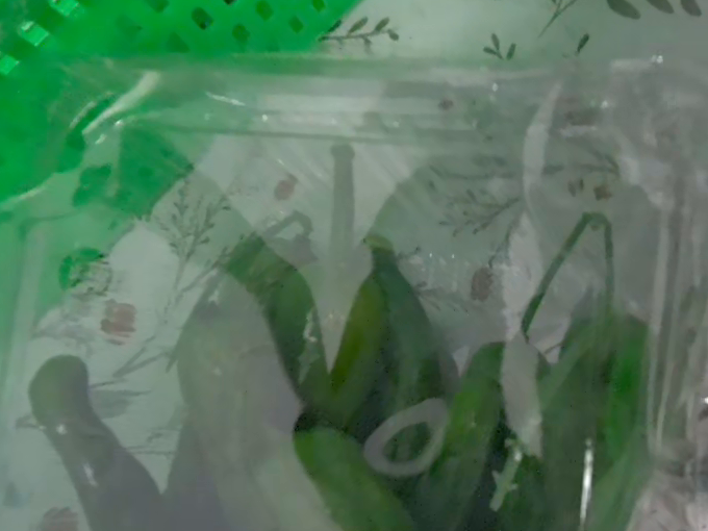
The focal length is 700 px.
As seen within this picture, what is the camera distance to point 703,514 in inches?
5.49

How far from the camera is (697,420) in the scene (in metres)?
0.145

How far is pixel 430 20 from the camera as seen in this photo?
201 mm

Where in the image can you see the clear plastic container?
(305, 194)

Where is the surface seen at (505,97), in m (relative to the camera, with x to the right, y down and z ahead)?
(0.040, -0.040, 0.185)

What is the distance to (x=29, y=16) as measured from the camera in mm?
146

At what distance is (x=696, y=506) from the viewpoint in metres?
0.141

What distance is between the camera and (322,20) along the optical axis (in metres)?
0.198

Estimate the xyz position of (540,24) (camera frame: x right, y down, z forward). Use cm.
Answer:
(5.0, -5.9, 18.8)

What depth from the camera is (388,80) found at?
0.644 feet

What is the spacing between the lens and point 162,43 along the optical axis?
6.76 inches
